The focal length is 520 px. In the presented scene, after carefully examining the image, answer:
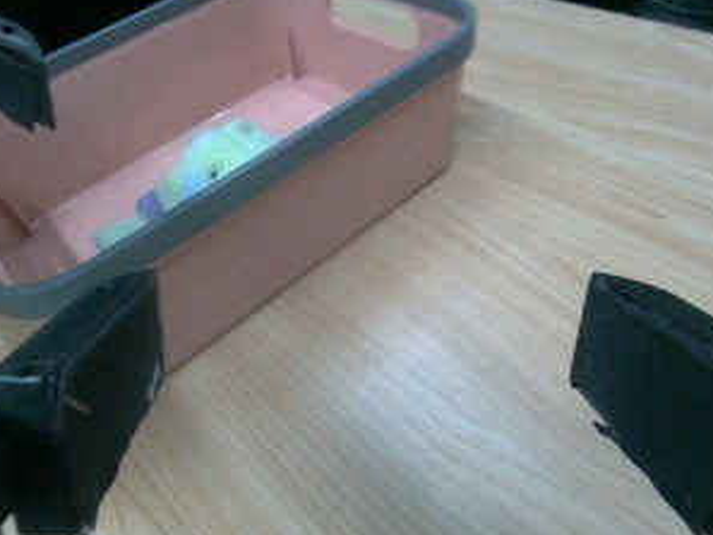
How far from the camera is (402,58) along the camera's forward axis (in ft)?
1.08

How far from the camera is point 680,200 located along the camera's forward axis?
290 millimetres

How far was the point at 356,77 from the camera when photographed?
14.67 inches

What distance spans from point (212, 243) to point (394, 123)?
10.8 cm

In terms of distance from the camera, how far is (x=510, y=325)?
249 millimetres

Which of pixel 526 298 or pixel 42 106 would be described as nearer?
pixel 42 106

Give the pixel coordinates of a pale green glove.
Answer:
[198, 169]

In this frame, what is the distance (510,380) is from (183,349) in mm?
149

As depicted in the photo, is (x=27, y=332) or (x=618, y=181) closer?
(x=27, y=332)

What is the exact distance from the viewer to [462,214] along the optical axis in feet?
0.99

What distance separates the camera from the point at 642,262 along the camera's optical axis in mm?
265

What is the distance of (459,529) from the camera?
0.19 meters

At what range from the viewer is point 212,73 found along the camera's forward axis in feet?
1.22

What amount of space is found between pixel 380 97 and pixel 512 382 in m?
0.14

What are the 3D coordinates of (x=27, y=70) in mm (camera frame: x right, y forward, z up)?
(-84, 127, 51)

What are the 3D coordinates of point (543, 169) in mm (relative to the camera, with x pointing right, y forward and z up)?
(110, 318, 58)

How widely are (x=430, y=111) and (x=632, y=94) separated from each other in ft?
0.54

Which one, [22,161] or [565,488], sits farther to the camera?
[22,161]
